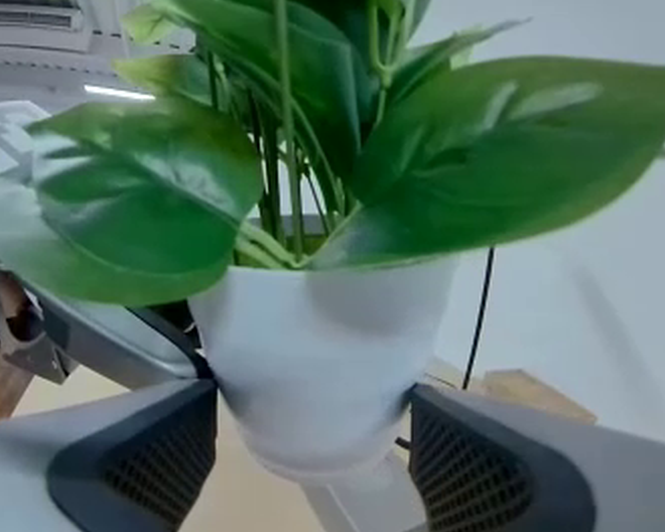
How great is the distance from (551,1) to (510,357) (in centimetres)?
88.8

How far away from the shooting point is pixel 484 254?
2.421 ft

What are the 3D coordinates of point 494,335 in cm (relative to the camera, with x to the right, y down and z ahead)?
(39.9, 17.4, 70.3)

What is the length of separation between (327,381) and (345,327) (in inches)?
0.71

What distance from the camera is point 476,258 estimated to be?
2.484 feet

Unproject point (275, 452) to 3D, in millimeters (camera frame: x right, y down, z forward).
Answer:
(-19, 64, 94)

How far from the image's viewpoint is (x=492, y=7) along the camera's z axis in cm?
64.4

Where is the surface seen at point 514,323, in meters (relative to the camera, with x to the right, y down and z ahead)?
(0.428, 0.139, 0.661)

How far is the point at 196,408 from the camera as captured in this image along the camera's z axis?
79mm

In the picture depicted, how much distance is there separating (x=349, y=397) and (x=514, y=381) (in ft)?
2.123

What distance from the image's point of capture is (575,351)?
53.6 centimetres

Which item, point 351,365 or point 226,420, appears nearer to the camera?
point 351,365

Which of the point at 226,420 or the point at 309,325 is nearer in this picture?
the point at 309,325

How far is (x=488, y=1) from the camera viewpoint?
65.0 cm

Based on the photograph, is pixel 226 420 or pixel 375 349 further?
pixel 226 420

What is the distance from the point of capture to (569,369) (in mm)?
542

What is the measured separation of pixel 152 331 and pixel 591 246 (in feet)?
2.386

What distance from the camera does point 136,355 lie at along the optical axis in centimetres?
9.4

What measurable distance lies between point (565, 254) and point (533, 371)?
0.267 m

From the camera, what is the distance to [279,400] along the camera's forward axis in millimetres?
78

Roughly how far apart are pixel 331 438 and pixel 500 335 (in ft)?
2.417
